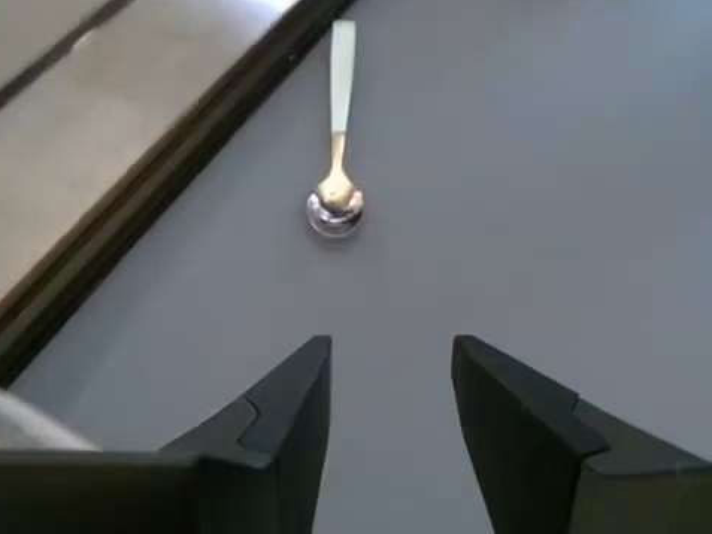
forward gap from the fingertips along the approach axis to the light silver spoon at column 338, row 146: 6.8 in
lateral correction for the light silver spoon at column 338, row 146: left
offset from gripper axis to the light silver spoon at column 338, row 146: left by 0.6 in, up by 1.1 in
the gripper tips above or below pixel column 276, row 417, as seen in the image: above
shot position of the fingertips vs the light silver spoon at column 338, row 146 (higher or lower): lower
